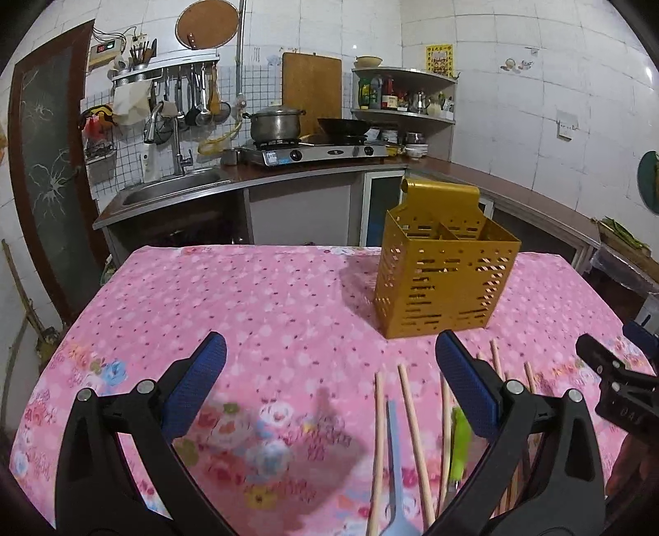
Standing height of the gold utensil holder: 153 mm
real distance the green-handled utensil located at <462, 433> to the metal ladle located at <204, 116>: 1436 mm
